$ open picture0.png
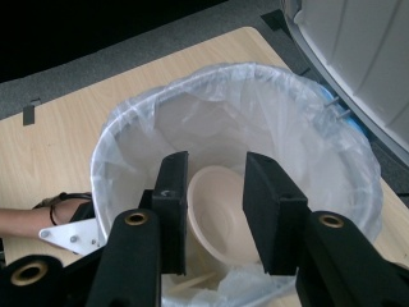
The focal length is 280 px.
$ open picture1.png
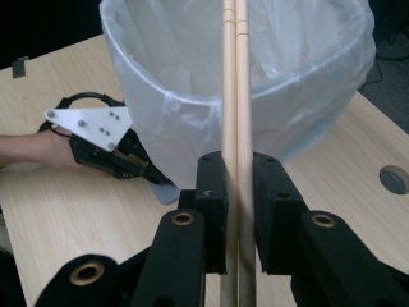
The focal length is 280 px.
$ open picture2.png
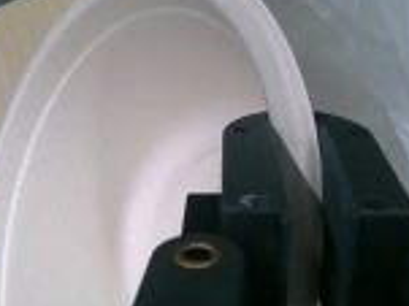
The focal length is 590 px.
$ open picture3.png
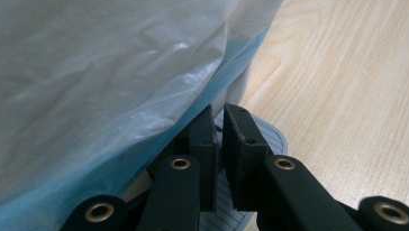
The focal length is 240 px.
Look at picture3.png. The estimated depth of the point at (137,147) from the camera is 7.5 cm.
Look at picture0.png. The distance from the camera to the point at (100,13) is 107.8 cm.
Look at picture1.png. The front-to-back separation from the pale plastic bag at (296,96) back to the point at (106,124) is 9.3 cm.
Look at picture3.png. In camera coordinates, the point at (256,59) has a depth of 16.4 cm.
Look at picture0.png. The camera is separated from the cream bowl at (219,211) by 40.6 cm.
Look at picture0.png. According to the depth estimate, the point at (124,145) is 24.4 cm from the camera.
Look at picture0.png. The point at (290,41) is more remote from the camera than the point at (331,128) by 120.9 cm.
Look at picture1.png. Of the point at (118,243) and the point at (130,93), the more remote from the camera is the point at (118,243).
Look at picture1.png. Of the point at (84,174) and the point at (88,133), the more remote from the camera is the point at (84,174).
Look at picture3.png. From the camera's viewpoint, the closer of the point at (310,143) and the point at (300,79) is the point at (310,143).
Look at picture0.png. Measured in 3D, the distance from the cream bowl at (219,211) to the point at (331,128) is 21.9 cm.
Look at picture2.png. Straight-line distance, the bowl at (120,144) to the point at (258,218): 13.8 cm.
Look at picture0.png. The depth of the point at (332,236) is 6.4 cm.
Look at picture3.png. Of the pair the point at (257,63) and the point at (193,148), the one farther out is the point at (257,63).
